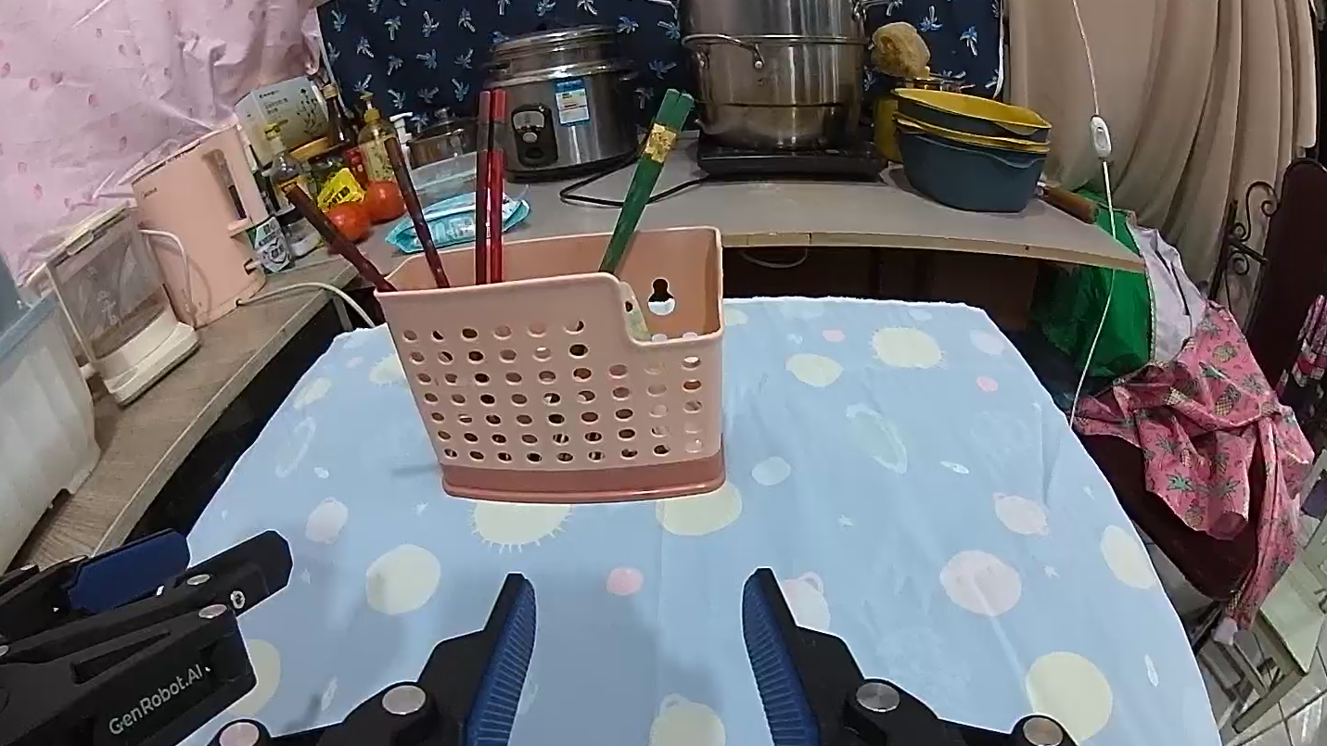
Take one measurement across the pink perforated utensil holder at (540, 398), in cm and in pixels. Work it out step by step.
True span ≈ 15.9 cm
Edges: (546, 238), (566, 501)
Span in pixels = √((566 − 546)² + (501 − 238)²) = 264 px
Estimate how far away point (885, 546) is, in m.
0.296
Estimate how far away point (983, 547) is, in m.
0.283
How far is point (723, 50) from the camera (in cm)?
65.3
